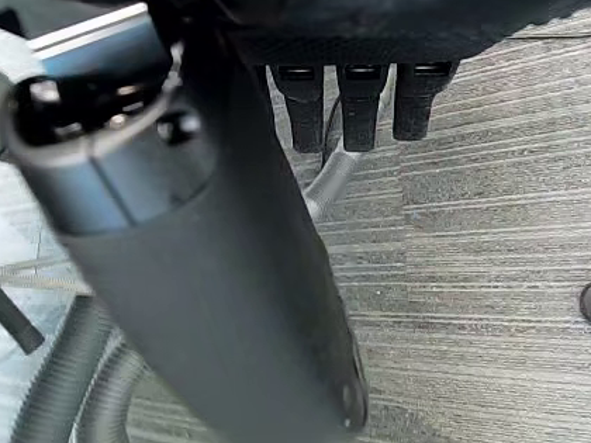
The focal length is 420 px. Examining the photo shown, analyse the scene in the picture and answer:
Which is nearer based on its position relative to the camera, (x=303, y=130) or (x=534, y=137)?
(x=303, y=130)

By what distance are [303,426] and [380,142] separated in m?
0.639

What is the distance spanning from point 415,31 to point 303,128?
0.099 meters

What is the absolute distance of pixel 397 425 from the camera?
63.6cm

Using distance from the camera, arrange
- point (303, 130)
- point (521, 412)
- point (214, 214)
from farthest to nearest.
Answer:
point (521, 412)
point (303, 130)
point (214, 214)

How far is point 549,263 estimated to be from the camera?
0.544 metres

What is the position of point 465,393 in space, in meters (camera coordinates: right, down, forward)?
(0.232, 0.235, 0.591)

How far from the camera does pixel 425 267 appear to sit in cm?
62.9

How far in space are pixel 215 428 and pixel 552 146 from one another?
1.993 ft

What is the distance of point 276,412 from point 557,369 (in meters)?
0.589

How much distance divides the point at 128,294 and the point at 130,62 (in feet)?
0.098

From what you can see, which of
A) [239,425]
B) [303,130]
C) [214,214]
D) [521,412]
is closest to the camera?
[214,214]

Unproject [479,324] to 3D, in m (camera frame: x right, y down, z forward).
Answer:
(0.254, 0.143, 0.586)

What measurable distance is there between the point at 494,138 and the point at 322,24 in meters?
0.607

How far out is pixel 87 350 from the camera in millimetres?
372

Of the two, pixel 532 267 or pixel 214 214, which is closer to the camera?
pixel 214 214

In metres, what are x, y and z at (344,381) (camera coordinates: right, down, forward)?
(0.009, 0.031, 0.085)

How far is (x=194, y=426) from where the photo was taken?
0.824 m

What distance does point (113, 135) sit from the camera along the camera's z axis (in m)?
0.047

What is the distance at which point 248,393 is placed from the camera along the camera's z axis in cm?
7.2

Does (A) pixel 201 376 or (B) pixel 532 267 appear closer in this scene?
(A) pixel 201 376

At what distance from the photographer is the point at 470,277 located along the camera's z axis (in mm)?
595

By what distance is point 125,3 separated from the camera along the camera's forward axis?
0.169 ft
